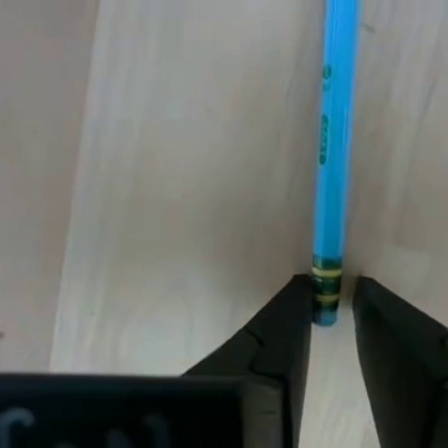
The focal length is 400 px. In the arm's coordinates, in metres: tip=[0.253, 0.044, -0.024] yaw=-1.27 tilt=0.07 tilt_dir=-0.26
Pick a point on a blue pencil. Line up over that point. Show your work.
Blue pencil: at (340, 37)
Going straight down, the gripper lands at: (322, 298)
Error right in the picture ≈ 0.001 m
Error up in the picture ≈ 0.064 m
Picture right, in the arm's axes = (cos(yaw), sin(yaw)) = (cos(-1.27), sin(-1.27)) = (0.296, -0.955)
Picture up, in the arm's axes = (-sin(yaw), cos(yaw)) = (0.955, 0.296)
Move = error right · picture right + error up · picture up = 0.001 · (0.296, -0.955) + 0.064 · (0.955, 0.296) = (0.061, 0.018) m
Goal = tip + move = (0.253, 0.044) + (0.061, 0.018) = (0.314, 0.062) m
Distance to move = √(0.061² + 0.018²) = 0.064 m
Already lined up (within 0.02 m)? 0.064 ≥ 0.02, so no
